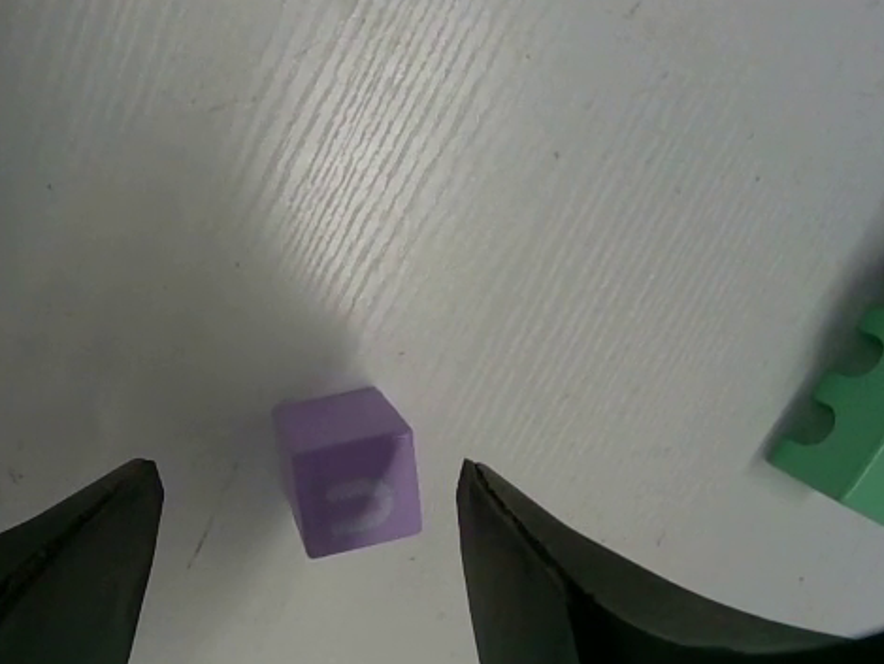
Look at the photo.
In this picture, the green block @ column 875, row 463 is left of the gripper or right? Pretty sure it's right.
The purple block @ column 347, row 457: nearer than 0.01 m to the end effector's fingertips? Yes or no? No
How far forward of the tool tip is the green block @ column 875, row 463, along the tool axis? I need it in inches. 1.5 in forward.
